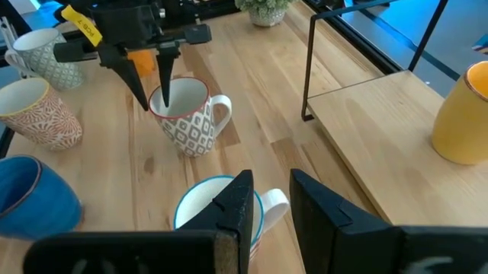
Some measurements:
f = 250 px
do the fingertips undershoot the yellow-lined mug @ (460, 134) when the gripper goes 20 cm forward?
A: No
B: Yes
A
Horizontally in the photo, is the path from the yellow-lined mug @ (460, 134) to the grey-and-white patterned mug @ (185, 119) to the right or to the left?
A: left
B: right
A
